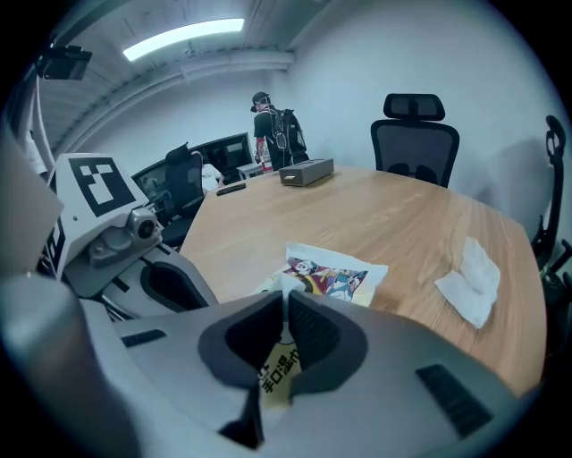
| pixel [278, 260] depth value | 19 cm. |
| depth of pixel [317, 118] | 156 cm. |
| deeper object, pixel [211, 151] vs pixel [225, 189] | Pixel [211, 151]. |
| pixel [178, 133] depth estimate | 177 cm. |
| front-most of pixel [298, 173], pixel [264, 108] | Pixel [298, 173]. |
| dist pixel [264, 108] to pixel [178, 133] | 196 cm. |
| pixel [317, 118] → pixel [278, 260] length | 213 cm. |
